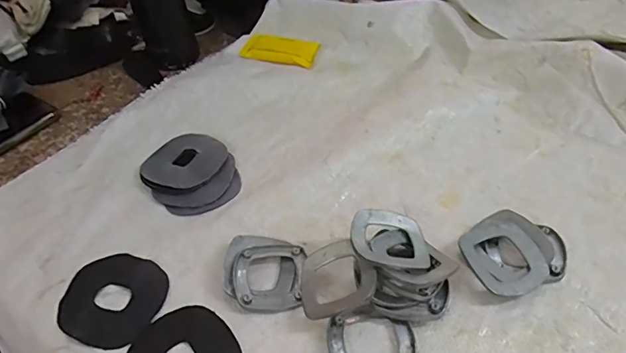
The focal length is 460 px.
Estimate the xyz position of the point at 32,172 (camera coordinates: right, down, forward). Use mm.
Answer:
(-293, -5, 481)

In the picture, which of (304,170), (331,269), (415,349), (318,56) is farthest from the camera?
(318,56)

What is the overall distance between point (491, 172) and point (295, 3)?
372 mm

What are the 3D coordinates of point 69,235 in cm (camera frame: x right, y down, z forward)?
(-22.1, 5.3, 41.7)

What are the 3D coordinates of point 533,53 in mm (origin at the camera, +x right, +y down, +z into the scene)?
(254, -142, 529)

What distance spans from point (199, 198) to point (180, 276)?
0.268ft

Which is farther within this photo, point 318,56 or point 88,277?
point 318,56

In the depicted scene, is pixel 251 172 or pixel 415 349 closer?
pixel 415 349

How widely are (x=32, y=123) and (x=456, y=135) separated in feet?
1.560

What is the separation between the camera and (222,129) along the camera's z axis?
0.516m

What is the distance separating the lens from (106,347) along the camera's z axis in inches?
13.45

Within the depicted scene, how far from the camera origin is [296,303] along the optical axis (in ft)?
1.182

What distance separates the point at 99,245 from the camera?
0.407 metres

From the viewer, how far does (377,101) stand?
1.718 feet

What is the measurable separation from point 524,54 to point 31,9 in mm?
677

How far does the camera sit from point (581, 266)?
0.370 meters

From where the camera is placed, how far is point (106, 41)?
66.7 centimetres

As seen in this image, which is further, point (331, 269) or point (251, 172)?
point (251, 172)

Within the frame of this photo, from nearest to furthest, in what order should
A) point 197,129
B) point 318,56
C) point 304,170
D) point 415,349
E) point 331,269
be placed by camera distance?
1. point 415,349
2. point 331,269
3. point 304,170
4. point 197,129
5. point 318,56

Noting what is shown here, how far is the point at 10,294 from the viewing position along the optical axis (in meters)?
0.383

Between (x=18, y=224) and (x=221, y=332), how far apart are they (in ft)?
0.768

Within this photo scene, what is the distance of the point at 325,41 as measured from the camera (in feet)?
2.005

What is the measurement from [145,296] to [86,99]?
0.316 metres
